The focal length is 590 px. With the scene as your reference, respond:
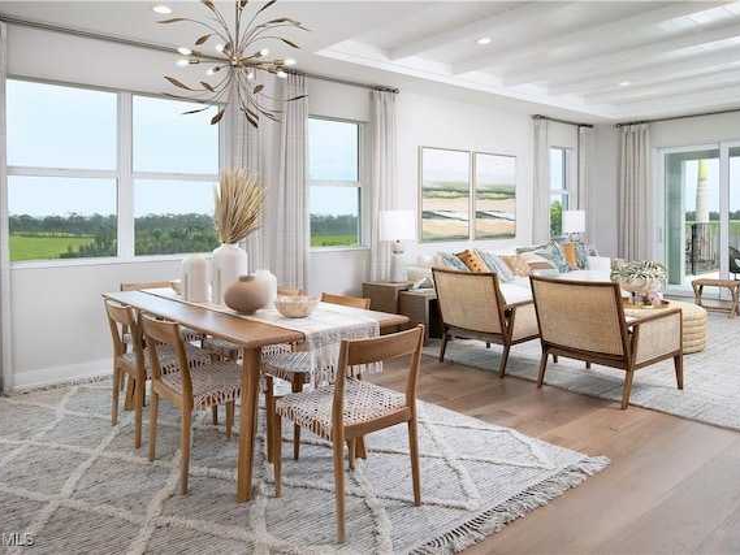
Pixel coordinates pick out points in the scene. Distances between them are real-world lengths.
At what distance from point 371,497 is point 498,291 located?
2270mm

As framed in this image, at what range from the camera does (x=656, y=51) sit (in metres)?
5.44

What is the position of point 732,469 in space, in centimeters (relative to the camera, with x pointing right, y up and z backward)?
(168, -89, -276)

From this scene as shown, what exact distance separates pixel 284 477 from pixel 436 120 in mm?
5133

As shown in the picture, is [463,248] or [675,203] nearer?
[463,248]

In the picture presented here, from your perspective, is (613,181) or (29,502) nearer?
(29,502)

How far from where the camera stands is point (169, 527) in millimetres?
2238

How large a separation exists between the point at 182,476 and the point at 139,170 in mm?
3043

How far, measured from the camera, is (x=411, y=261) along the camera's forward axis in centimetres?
665

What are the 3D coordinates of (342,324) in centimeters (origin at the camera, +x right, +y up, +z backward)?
(-12, -21, -260)

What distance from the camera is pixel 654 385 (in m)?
4.13

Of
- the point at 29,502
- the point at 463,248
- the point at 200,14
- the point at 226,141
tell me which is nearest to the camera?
the point at 29,502

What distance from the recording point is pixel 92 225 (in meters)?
4.57

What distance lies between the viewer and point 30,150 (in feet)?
14.0

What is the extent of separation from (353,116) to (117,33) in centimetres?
242

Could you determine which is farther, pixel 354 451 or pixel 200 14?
pixel 200 14

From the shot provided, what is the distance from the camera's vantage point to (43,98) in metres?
4.32

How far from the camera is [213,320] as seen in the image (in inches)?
106

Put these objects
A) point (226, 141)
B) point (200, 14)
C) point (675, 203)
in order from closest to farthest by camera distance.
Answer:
point (200, 14) < point (226, 141) < point (675, 203)

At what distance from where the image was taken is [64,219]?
4442 millimetres

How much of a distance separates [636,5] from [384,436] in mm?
3799

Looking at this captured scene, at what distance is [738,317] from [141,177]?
6663mm

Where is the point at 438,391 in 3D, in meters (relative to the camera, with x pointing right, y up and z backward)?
(0.47, -0.79, -4.07)
